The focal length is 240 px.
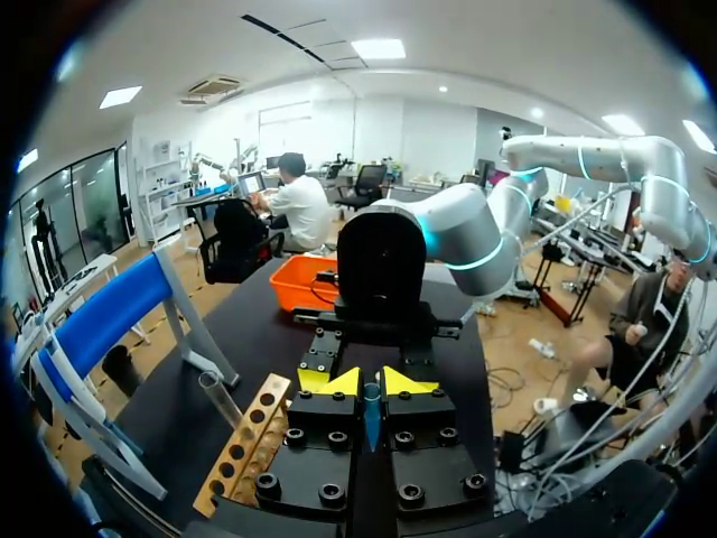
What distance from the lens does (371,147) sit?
4.520 metres

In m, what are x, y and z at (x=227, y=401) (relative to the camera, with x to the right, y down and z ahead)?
(-0.137, 0.116, 0.177)

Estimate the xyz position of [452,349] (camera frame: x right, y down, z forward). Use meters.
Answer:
(0.181, 0.152, 0.492)

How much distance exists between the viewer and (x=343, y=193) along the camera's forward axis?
327.8 cm

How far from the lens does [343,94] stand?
150.02 inches

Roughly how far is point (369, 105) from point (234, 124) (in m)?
3.277

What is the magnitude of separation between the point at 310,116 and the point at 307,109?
0.219 meters

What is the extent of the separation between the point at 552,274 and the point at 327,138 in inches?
200.90

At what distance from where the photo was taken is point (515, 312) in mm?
1860

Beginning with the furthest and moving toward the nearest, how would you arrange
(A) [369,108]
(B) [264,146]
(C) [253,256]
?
(B) [264,146] > (A) [369,108] > (C) [253,256]

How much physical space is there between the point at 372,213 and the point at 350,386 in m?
0.112

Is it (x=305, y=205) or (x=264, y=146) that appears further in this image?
(x=264, y=146)

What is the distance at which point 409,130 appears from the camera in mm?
4192

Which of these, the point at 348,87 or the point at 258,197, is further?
the point at 348,87

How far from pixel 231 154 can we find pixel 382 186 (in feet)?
14.075

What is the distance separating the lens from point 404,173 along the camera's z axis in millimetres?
4630

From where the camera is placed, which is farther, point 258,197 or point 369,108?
point 369,108

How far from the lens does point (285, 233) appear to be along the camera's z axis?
5.858 feet

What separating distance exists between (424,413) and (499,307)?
217.9cm

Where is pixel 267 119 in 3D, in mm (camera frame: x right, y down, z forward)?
(-2571, -4028, 4527)

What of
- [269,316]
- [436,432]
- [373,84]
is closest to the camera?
[436,432]

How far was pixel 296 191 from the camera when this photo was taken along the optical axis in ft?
5.415

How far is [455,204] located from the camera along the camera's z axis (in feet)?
0.900
